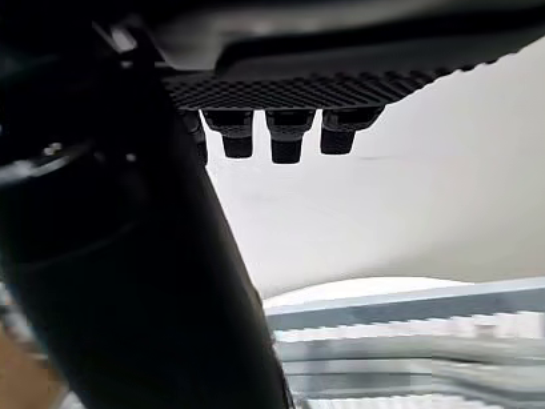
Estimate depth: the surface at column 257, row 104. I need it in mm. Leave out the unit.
88
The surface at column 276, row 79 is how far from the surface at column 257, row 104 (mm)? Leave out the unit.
16
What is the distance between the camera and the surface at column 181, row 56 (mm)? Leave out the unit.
61
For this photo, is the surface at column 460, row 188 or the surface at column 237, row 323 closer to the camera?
surface at column 237, row 323
